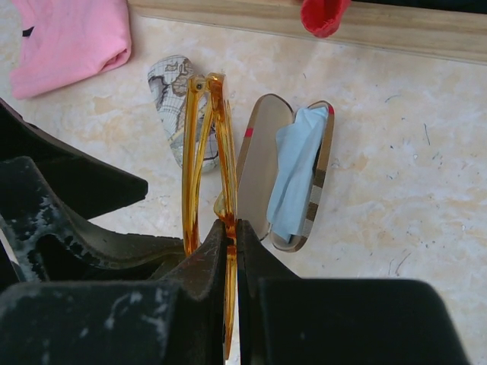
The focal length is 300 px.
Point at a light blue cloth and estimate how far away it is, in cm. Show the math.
Position in the image: (298, 140)
Edges: (277, 233), (305, 109)
Span in pixels = sqrt((305 - 277)^2 + (233 - 109)^2) = 127 px
Actual span: about 13.7 cm
Depth = focal length * actual span / span in pixels = 300 * 13.7 / 127 = 32.4 cm
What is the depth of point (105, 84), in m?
0.42
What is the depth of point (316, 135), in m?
0.30
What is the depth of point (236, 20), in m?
0.38
